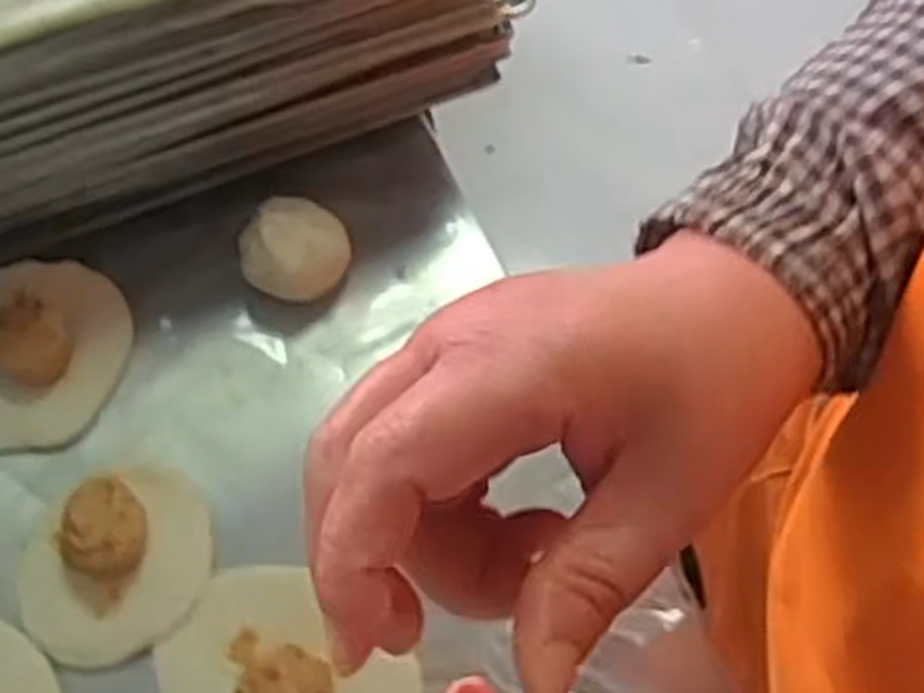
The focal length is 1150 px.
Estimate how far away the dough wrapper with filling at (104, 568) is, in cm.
51.8
